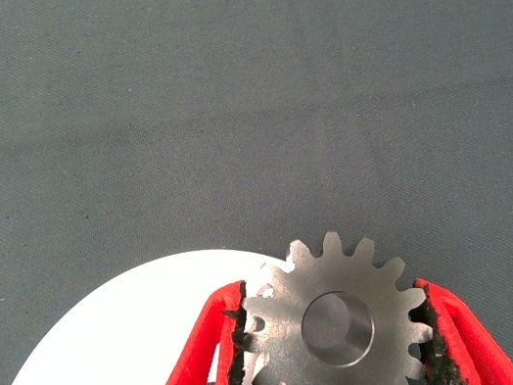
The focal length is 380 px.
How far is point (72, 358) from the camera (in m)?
0.12
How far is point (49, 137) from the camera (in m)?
0.15
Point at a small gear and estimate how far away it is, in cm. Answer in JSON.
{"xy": [331, 331], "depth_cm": 8.1}
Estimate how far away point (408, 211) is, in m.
0.15
